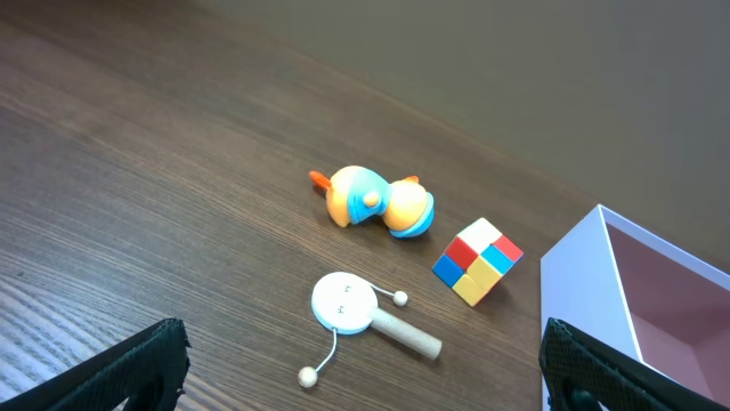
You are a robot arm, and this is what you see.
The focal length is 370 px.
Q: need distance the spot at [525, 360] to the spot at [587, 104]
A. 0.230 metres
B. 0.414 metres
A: B. 0.414 metres
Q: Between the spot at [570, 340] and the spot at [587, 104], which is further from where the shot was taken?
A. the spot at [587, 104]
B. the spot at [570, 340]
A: A. the spot at [587, 104]
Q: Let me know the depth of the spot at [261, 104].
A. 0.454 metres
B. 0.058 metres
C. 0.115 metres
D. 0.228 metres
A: A. 0.454 metres
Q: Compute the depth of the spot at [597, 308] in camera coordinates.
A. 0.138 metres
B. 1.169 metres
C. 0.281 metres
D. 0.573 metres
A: C. 0.281 metres
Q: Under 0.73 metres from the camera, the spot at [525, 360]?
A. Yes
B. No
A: A. Yes
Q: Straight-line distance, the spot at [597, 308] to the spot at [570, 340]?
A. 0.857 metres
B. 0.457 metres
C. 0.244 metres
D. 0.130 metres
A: C. 0.244 metres
